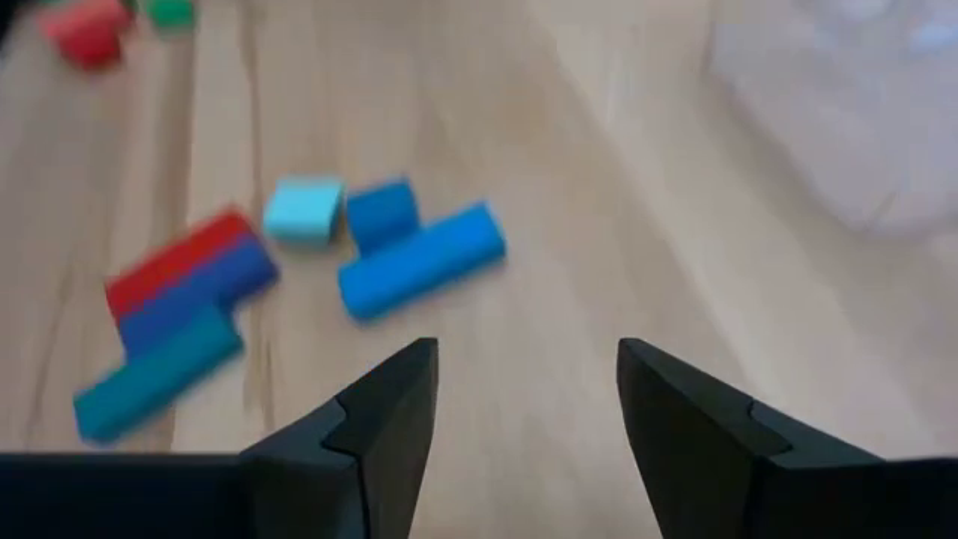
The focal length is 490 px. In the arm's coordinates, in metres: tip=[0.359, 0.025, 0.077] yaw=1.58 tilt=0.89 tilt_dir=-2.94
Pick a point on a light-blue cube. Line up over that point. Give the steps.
Light-blue cube: at (304, 210)
Where the gripper would land: (566, 432)
Gap right in the picture: about -0.117 m
Gap up in the picture: about 0.106 m
Picture right, in the arm's axes = (cos(yaw), sin(yaw)) = (cos(1.58), sin(1.58)) = (-0.009, 1.000)
Picture up, in the arm's axes = (-sin(yaw), cos(yaw)) = (-1.000, -0.009)
Move = gap right * picture right + gap up * picture up = -0.117 * (-0.009, 1.000) + 0.106 * (-1.000, -0.009) = (-0.105, -0.118) m
New position = tip + move = (0.359, 0.025) + (-0.105, -0.118) = (0.254, -0.093) m
Distance to move = sqrt((-0.105)^2 + (-0.118)^2) = 0.158 m
Lined up before the move (within 0.02 m)? 0.158 >= 0.02, so no
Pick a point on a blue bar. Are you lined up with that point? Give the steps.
Blue bar: at (419, 262)
Where the gripper would land: (566, 432)
Gap right in the picture: about -0.057 m
Gap up in the picture: about 0.073 m
Picture right, in the arm's axes = (cos(yaw), sin(yaw)) = (cos(1.58), sin(1.58)) = (-0.009, 1.000)
Picture up, in the arm's axes = (-sin(yaw), cos(yaw)) = (-1.000, -0.009)
Move = gap right * picture right + gap up * picture up = -0.057 * (-0.009, 1.000) + 0.073 * (-1.000, -0.009) = (-0.072, -0.058) m
New position = tip + move = (0.359, 0.025) + (-0.072, -0.058) = (0.287, -0.033) m
Distance to move = sqrt((-0.072)^2 + (-0.058)^2) = 0.092 m
Lined up (within 0.02 m)? 0.092 >= 0.02, so no
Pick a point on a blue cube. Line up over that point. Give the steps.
Blue cube: at (382, 210)
Where the gripper would land: (566, 432)
Gap right in the picture: about -0.076 m
Gap up in the picture: about 0.101 m
Picture right, in the arm's axes = (cos(yaw), sin(yaw)) = (cos(1.58), sin(1.58)) = (-0.009, 1.000)
Picture up, in the arm's axes = (-sin(yaw), cos(yaw)) = (-1.000, -0.009)
Move = gap right * picture right + gap up * picture up = -0.076 * (-0.009, 1.000) + 0.101 * (-1.000, -0.009) = (-0.100, -0.077) m
New position = tip + move = (0.359, 0.025) + (-0.100, -0.077) = (0.259, -0.052) m
Distance to move = sqrt((-0.100)^2 + (-0.077)^2) = 0.126 m
Lined up before the move (within 0.02 m)? 0.126 >= 0.02, so no
